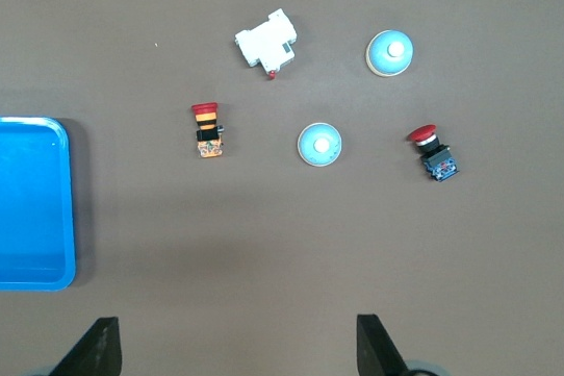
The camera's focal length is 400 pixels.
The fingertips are 17.6 inches off the work surface.
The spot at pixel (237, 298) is 0.0 inches above the work surface.
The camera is 23.7 inches above the work surface.
